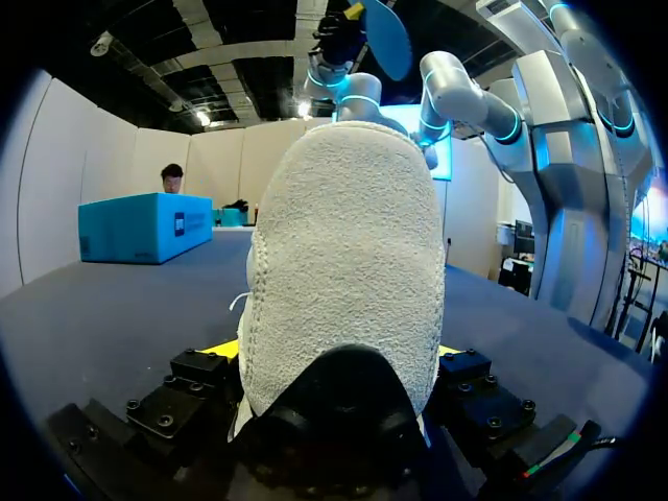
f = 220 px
**Question:** I need to know which is nearer the camera, the surface at (193, 105) or the surface at (492, 136).
**Answer:** The surface at (492, 136).

**Question:** What depth would a depth sensor at the camera report for the surface at (501, 332)?
**Answer:** 0.6 ft.

**Question:** How long would a straight line from the surface at (501, 332) to the surface at (209, 134) be?
**Answer:** 10.2 ft.

**Question:** If I'm looking through this camera, how far away is the surface at (262, 233)?
**Answer:** 0.2 ft.

**Question:** I want to know how far the surface at (477, 143) is from the camera.
**Answer:** 6.9 ft.

**Question:** So how far away from us is the surface at (209, 134) in this picture?
**Answer:** 7.1 ft.

**Question:** Give me the depth of the surface at (173, 167).
**Answer:** 4.4 ft.

**Question:** What is the direct line distance between the surface at (262, 233) and the surface at (477, 143)?
**Answer:** 10.2 ft.

